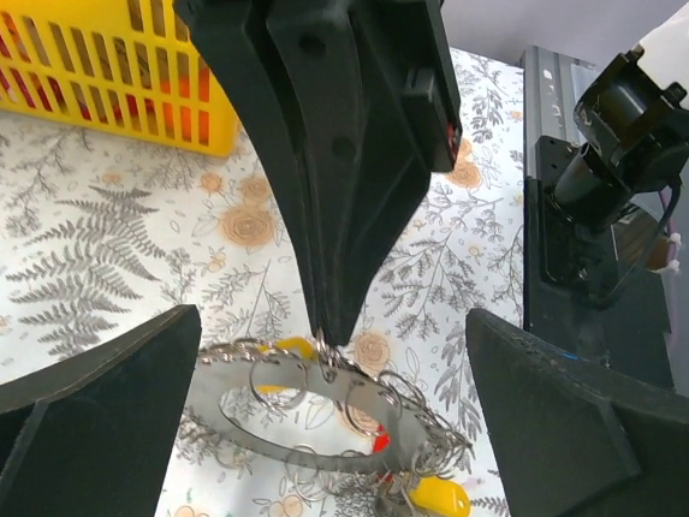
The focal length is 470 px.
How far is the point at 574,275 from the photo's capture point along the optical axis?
1.345 feet

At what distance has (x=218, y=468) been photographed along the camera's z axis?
0.908 feet

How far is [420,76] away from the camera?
158 millimetres

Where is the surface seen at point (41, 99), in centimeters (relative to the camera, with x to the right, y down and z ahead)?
(-24.8, -13.0, 37.8)

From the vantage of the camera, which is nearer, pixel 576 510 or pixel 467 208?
pixel 576 510

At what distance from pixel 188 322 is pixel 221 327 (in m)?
0.20

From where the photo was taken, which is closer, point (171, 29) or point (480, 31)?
point (171, 29)

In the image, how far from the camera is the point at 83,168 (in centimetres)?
38.6

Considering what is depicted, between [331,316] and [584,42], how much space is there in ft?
2.07

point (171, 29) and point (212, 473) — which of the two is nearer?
point (212, 473)

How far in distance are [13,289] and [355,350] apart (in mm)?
240

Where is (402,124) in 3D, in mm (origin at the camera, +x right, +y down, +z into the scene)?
(20, -46, 162)

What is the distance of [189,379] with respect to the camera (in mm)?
138

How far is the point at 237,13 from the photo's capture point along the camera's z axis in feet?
0.42

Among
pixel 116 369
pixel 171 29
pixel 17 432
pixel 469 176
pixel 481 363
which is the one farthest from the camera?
pixel 469 176

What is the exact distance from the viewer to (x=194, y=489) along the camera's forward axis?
0.27 m

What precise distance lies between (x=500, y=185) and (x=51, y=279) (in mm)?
398

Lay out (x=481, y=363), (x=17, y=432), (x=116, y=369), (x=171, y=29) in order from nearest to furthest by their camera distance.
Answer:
(x=17, y=432) < (x=116, y=369) < (x=481, y=363) < (x=171, y=29)

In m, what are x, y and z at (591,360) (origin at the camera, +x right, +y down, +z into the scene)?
(0.193, 0.080, 0.370)

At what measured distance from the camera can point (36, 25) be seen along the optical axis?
12.47 inches

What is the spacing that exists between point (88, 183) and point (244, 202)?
12.7 cm

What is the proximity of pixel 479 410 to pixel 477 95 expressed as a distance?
37.8cm

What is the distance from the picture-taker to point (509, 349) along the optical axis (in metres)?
0.11
